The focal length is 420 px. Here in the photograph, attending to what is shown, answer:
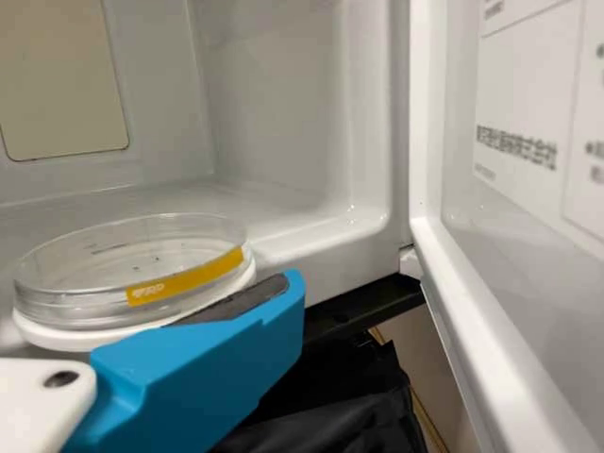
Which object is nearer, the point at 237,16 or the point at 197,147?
the point at 237,16

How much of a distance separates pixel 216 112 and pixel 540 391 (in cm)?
38.8

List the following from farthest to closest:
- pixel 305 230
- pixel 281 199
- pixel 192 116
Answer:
1. pixel 192 116
2. pixel 281 199
3. pixel 305 230

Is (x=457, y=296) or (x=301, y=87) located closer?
(x=457, y=296)

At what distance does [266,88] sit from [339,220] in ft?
0.45

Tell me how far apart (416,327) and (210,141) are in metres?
0.29

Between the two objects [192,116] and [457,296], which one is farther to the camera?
[192,116]

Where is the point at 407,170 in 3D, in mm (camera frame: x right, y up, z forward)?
(58, 31, 235)

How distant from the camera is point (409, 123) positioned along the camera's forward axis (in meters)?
0.21

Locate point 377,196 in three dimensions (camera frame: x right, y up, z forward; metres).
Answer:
(0.045, 0.018, 0.254)

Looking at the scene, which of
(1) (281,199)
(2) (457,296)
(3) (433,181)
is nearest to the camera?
(2) (457,296)

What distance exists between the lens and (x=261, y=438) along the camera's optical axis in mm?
206

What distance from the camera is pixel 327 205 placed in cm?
28.9

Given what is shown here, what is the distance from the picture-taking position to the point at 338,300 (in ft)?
0.80

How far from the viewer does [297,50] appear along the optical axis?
0.29m

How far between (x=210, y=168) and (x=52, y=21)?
18.6 centimetres

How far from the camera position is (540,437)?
84 millimetres

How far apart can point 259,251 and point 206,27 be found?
0.28 meters

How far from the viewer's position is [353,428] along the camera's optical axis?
205 millimetres

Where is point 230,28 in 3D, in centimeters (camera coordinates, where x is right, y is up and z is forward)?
(-6.0, 16.8, 36.3)

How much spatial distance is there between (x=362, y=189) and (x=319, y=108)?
0.07 m

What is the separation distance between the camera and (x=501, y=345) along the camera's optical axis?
0.367 ft

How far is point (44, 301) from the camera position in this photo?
149 mm
